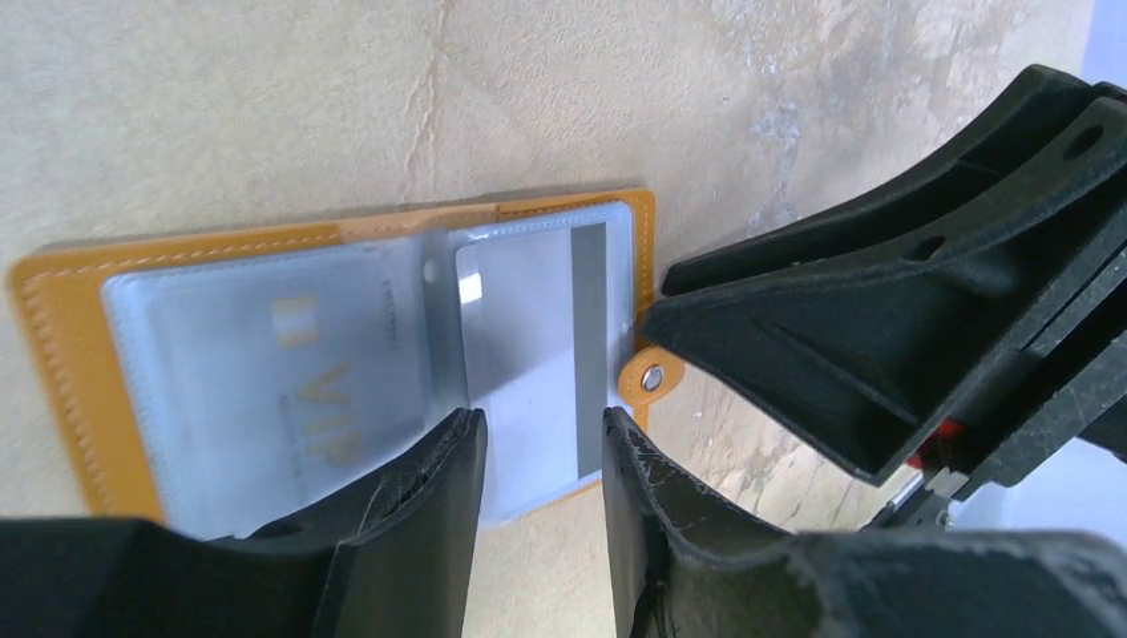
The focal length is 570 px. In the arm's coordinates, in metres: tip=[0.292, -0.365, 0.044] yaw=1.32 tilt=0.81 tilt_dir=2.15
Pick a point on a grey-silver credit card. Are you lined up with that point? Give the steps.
Grey-silver credit card: pixel (525, 334)
Spot straight below the gripper: (502, 395)
Error right in the picture ~ 0.008 m
Error up in the picture ~ 0.018 m
Picture right, in the arm's axes = (cos(yaw), sin(yaw)) = (cos(1.32), sin(1.32)) = (0.248, 0.969)
Picture up, in the arm's axes = (-sin(yaw), cos(yaw)) = (-0.969, 0.248)
Move = error right * picture right + error up * picture up = 0.008 * (0.248, 0.969) + 0.018 * (-0.969, 0.248) = (-0.015, 0.012) m
Target = tip + move = (0.292, -0.365) + (-0.015, 0.012) = (0.277, -0.353) m
Length of the move = sqrt((-0.015)**2 + 0.012**2) = 0.019 m
Lined up (within 0.02 m)? 0.019 < 0.02, so yes
